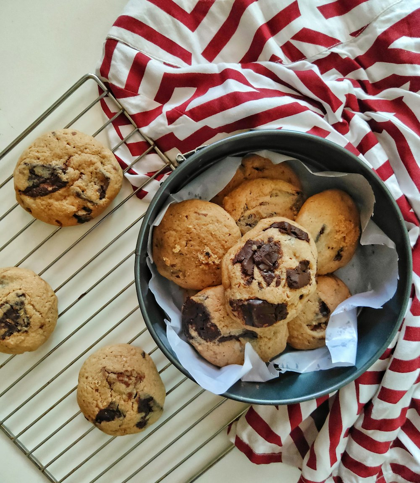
Prompt: Let me know the depth of the dark metal baking tin at x=368, y=317. Answer in a sentence.
Response: The dark metal baking tin at x=368, y=317 appears at a camera distance of 42.2 cm.

Prompt: At what distance from the camera does the white parchment paper at x=342, y=323 appear? Answer in a sentence.
Response: The white parchment paper at x=342, y=323 lies at roughly 41.3 cm from the camera.

Prompt: How far into the scene is the cookie with chocolate chunk at x=66, y=178, counting from the camera? Answer in a sentence.
Response: From the viewpoint of this photo, the cookie with chocolate chunk at x=66, y=178 is 44.3 cm away.

Prompt: Please report the distance between the lens and the chocolate chip cookie at x=270, y=272. Answer in a sentence.
Response: From the look of it, the chocolate chip cookie at x=270, y=272 is 37.4 cm from the camera.

Prompt: Which sits closer to the camera, the point at x=78, y=177 or the dark chocolate piece at x=259, y=311, in this frame? Answer in a sentence.
Response: In the comparison between the point at x=78, y=177 and the dark chocolate piece at x=259, y=311, the closer to the camera is the dark chocolate piece at x=259, y=311.

Prompt: In this picture, how far from the camera is the point at x=151, y=397? Answer in a sentence.
Response: Relative to the camera, the point at x=151, y=397 sits at a depth of 45.0 cm.

